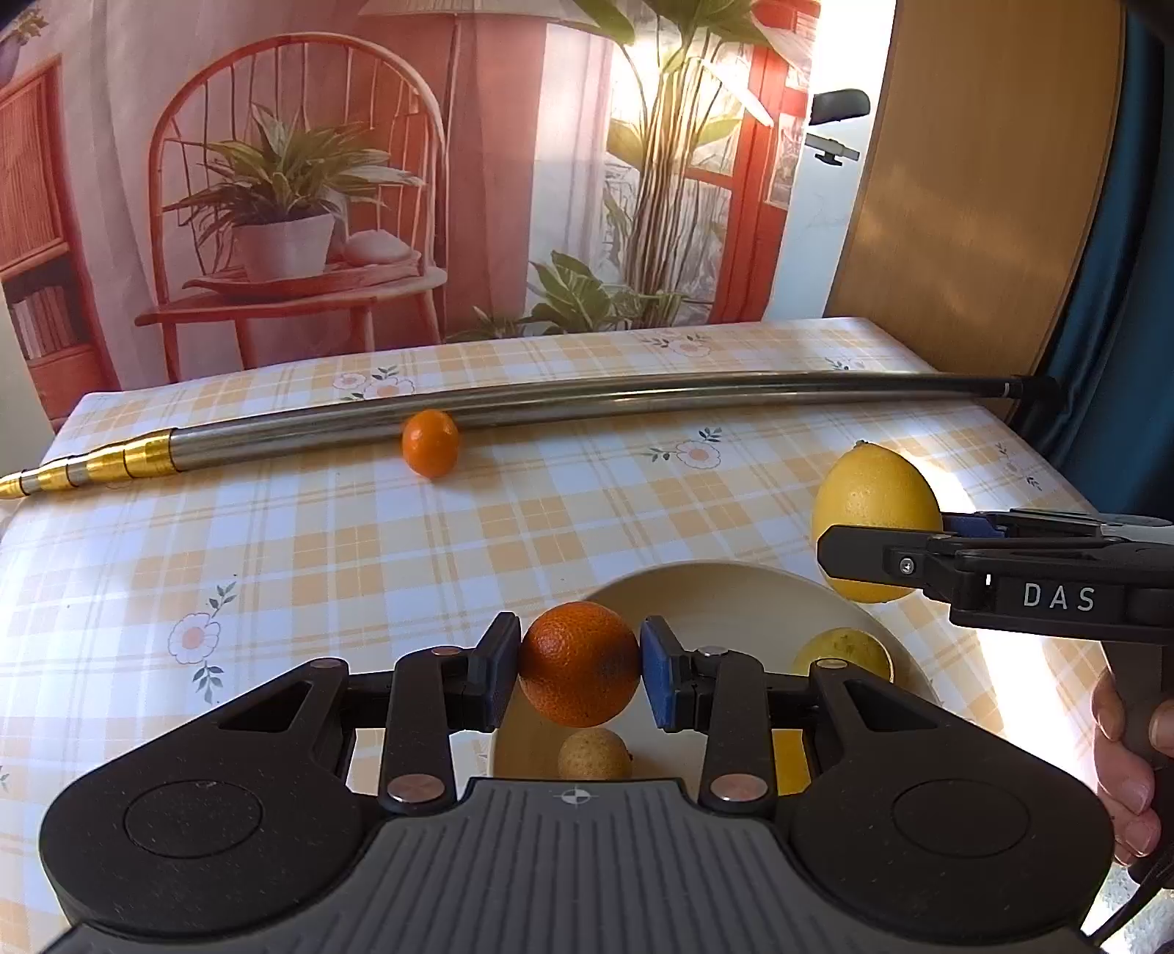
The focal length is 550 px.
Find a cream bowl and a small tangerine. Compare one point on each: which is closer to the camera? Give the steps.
Cream bowl: at (703, 580), depth ≈ 25.0 cm
Small tangerine: at (431, 453), depth ≈ 30.5 cm
Compare the depths: 25.0 < 30.5
Answer: cream bowl
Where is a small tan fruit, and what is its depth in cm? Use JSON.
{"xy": [593, 754], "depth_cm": 17.9}
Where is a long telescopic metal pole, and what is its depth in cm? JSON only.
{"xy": [587, 412], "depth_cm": 36.8}
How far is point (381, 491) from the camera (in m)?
0.308
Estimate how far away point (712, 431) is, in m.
0.384
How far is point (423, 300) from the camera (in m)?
0.701
